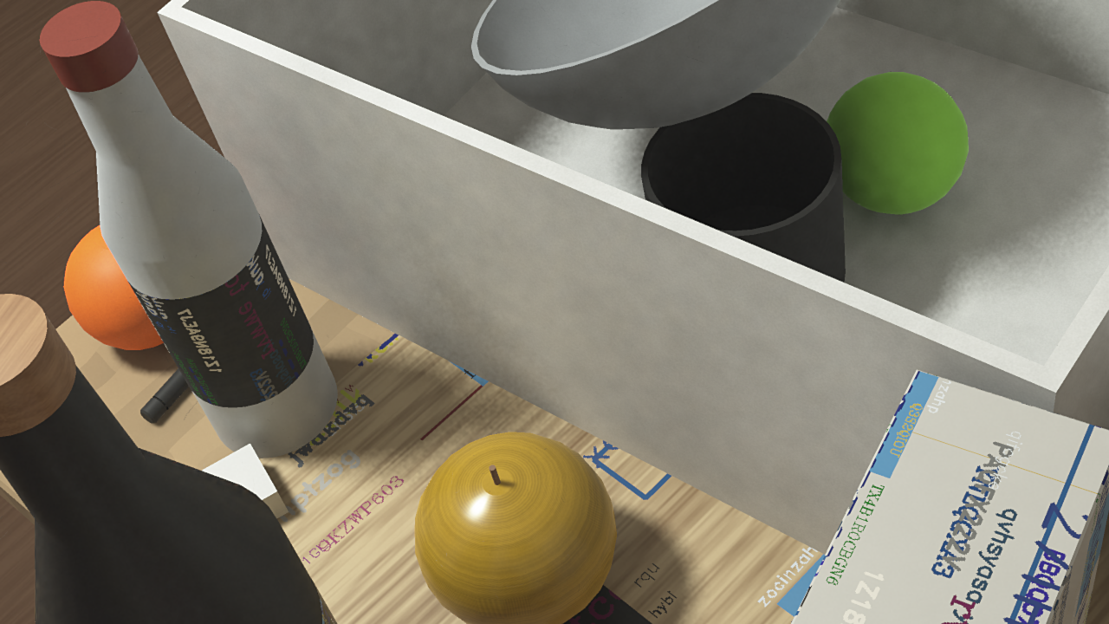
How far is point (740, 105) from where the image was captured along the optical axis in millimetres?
698

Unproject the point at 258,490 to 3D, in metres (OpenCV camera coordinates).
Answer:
(-0.129, 0.078, 0.677)

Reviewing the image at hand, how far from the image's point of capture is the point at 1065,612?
449mm

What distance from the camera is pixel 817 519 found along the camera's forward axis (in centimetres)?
61.3

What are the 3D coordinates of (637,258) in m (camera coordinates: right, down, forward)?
(0.030, -0.019, 0.554)

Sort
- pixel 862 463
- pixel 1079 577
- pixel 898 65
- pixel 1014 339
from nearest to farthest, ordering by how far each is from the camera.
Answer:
1. pixel 1079 577
2. pixel 862 463
3. pixel 1014 339
4. pixel 898 65

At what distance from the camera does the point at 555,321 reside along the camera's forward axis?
630 millimetres

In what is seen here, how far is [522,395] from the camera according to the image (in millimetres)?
704

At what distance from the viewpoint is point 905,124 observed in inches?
27.01

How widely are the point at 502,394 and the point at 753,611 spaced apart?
0.160 meters

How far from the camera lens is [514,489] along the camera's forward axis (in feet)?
1.925

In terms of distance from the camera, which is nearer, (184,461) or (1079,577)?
(1079,577)

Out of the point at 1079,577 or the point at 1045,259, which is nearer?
the point at 1079,577

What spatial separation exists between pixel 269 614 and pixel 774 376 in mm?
207

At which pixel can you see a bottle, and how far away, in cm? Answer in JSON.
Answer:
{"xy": [192, 245], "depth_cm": 60.3}

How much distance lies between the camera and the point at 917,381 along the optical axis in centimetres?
47.2

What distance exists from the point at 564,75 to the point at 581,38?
131 mm

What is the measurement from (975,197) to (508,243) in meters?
0.253
